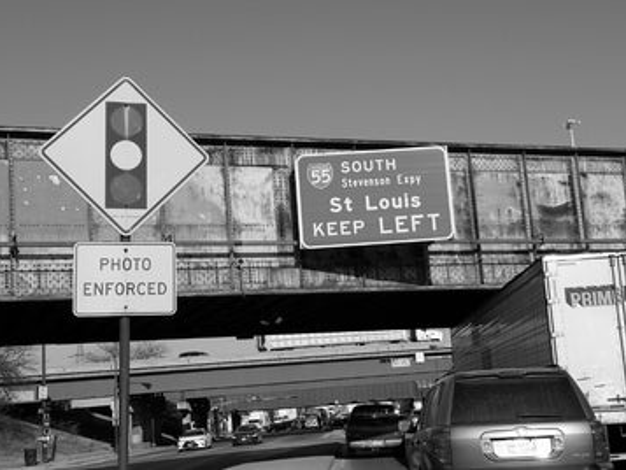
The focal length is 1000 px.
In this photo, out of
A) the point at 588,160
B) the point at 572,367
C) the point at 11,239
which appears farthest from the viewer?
the point at 588,160

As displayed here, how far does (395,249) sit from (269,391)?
175 feet

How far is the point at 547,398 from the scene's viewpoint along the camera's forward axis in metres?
10.1

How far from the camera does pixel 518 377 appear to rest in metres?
10.4

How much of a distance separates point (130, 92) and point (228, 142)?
17.2m

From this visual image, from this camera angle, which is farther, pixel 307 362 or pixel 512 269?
pixel 307 362

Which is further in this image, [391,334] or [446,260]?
[391,334]

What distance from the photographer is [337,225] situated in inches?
900

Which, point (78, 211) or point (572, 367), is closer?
point (572, 367)

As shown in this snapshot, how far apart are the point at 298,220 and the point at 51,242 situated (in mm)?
5471

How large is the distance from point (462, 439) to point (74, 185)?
497cm

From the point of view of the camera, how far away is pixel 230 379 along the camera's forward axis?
228ft

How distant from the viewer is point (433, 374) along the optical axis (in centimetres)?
7304

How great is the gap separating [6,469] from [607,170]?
135 feet

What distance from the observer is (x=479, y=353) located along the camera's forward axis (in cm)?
2397

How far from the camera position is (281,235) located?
23.6 m

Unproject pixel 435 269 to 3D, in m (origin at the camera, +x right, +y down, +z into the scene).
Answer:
(2.98, 0.83, 24.24)

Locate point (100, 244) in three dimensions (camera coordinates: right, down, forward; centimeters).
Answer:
(-135, 6, 642)

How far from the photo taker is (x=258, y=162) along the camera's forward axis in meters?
24.0

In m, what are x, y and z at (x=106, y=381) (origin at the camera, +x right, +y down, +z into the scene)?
(-14.65, 10.37, 71.35)

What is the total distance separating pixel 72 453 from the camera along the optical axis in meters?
71.5

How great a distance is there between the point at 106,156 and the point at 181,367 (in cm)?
6413

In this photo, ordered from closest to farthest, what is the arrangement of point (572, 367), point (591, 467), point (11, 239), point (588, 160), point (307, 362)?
1. point (591, 467)
2. point (572, 367)
3. point (11, 239)
4. point (588, 160)
5. point (307, 362)
